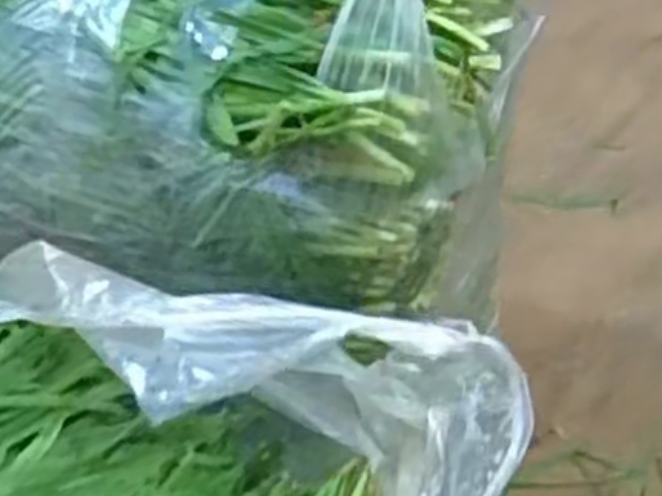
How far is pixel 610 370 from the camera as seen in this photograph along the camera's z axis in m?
1.304

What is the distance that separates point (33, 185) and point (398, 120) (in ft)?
0.995

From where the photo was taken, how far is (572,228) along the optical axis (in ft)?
5.024

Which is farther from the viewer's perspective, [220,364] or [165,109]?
[165,109]

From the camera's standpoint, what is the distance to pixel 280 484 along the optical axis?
741 millimetres

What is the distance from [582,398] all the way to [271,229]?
0.643m

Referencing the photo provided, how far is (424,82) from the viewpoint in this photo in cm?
69.0

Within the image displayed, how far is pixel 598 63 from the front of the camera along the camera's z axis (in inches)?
71.19

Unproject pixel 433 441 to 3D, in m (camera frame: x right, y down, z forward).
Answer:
(0.057, 0.107, 0.619)

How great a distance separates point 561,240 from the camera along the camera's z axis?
1502 mm

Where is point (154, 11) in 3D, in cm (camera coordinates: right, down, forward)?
(-12.3, -16.5, 77.0)

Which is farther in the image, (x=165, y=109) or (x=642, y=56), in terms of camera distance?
(x=642, y=56)

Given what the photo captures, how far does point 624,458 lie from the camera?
1209mm

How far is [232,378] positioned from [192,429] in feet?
0.356

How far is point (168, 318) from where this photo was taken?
0.660 m

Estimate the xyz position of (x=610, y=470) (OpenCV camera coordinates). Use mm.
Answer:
(298, 237, 1197)

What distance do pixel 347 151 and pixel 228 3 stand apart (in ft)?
0.441

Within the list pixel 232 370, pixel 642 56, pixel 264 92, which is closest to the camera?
pixel 232 370

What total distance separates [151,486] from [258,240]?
18.0 cm

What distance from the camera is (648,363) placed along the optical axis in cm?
132.2

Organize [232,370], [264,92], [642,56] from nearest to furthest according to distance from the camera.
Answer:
[232,370]
[264,92]
[642,56]

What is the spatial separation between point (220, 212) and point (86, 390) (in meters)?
0.145
